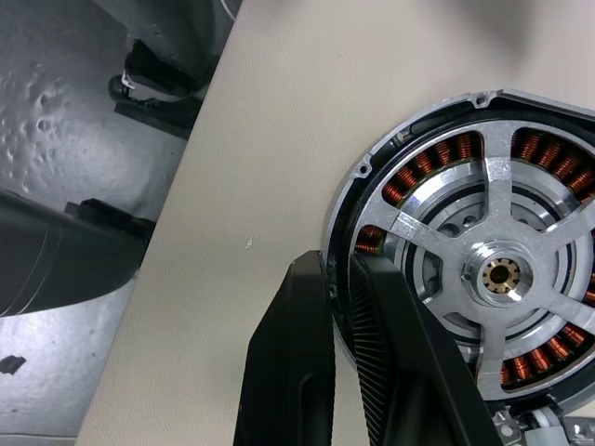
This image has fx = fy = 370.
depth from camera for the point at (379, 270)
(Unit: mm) 80
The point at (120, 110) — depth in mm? 722
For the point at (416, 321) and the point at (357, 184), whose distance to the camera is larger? point at (357, 184)
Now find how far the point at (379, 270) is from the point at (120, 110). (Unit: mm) 772
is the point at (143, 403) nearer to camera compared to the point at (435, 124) No.
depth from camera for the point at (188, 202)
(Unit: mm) 127
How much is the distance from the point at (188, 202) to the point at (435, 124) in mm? 84
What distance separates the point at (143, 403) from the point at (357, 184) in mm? 108
